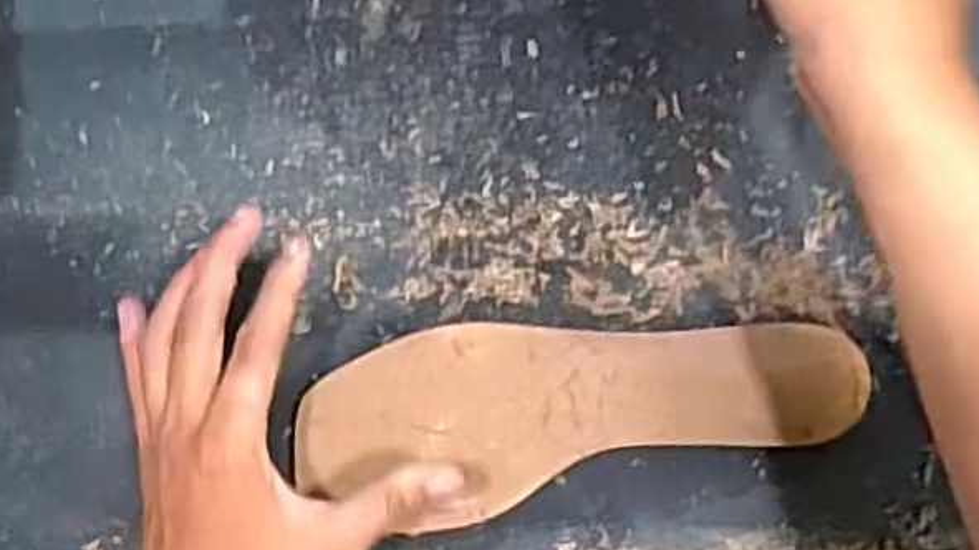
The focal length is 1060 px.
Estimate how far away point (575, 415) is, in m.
0.460
